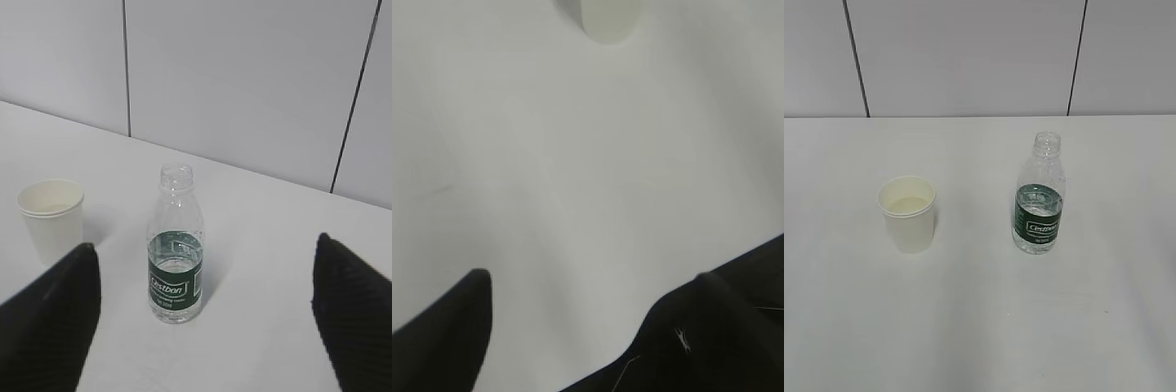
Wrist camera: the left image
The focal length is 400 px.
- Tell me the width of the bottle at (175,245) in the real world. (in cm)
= 5.6
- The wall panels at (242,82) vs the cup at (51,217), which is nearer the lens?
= cup
